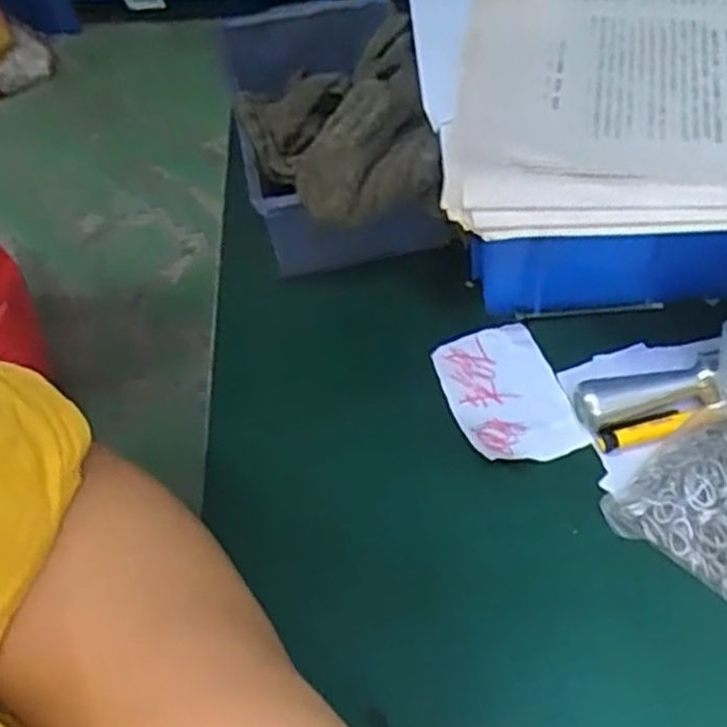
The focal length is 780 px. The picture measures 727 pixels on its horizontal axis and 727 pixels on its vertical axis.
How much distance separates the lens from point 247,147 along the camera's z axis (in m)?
0.424

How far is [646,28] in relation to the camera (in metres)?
0.346

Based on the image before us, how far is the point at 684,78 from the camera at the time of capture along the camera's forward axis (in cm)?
32.4

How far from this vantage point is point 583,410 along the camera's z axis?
342mm

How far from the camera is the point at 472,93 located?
13.82 inches

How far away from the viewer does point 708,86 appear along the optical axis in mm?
319

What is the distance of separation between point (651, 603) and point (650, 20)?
0.247 m

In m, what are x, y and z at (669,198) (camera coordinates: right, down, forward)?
(0.113, -0.057, 0.285)

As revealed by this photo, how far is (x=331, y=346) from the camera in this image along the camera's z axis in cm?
40.7

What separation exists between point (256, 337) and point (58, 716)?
0.207m

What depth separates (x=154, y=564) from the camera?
27.3 centimetres

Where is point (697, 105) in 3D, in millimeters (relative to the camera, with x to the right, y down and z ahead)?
(134, -98, 314)

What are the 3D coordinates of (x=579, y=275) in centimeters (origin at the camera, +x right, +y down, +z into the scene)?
(10.7, -3.9, 37.9)

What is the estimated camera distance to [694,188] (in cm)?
28.5
